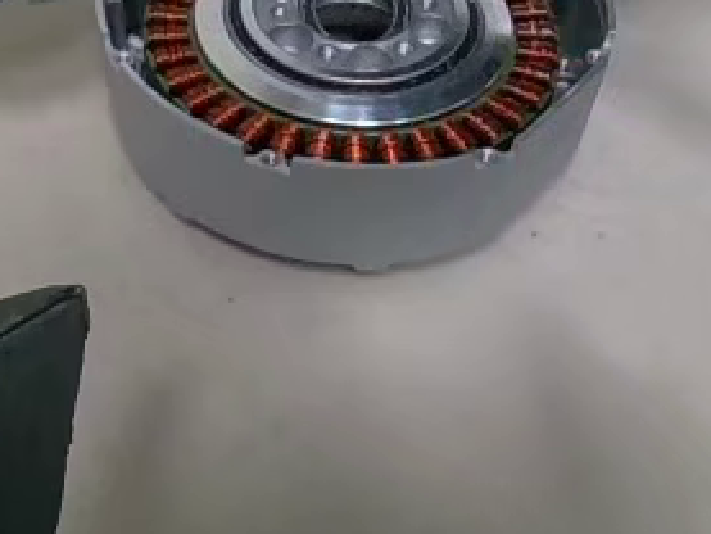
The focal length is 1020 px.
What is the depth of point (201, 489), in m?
0.143
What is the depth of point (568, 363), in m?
0.163
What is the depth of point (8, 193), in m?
0.174
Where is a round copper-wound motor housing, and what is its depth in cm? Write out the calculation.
Pixel: (365, 114)
Edge pixels: (100, 7), (581, 136)
Size in the image = √((581 - 100)² + (136 - 7)²) = 498 px
Real size ≈ 8.5 cm
Distance from the camera = focal length × real size / size in the image = 1020 × 8.5 / 498 = 17.4 cm
